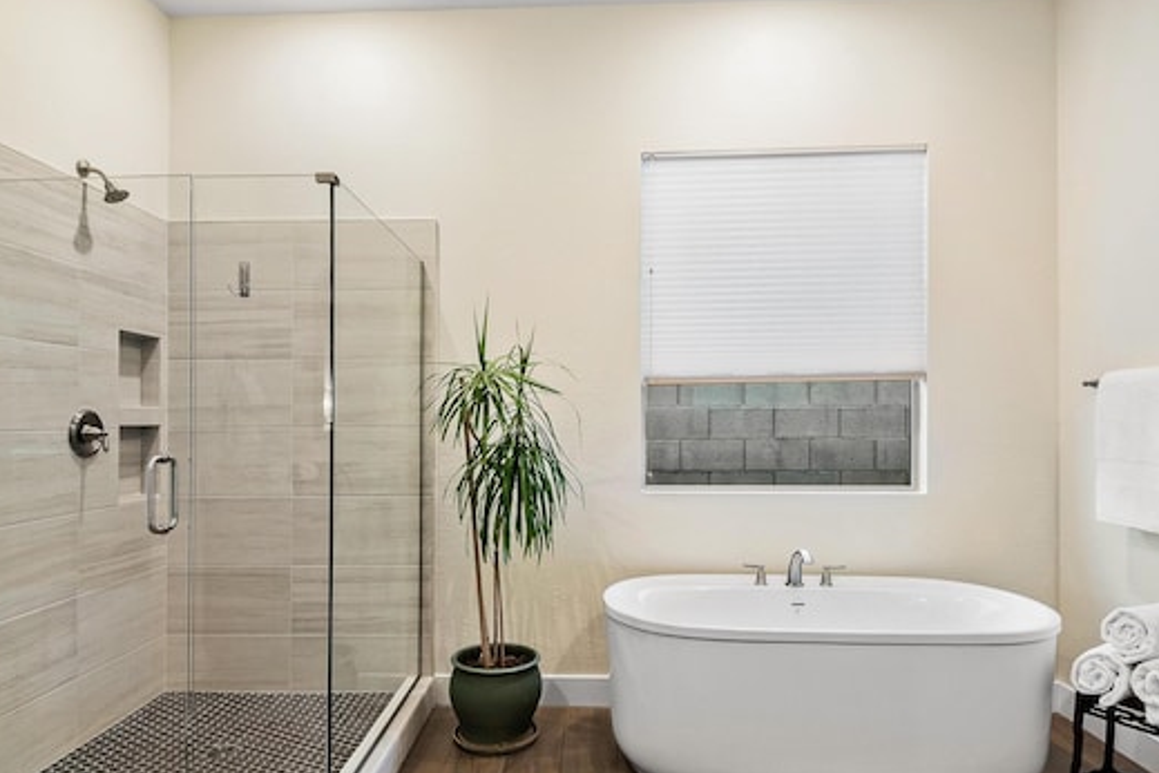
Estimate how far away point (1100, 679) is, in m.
2.191
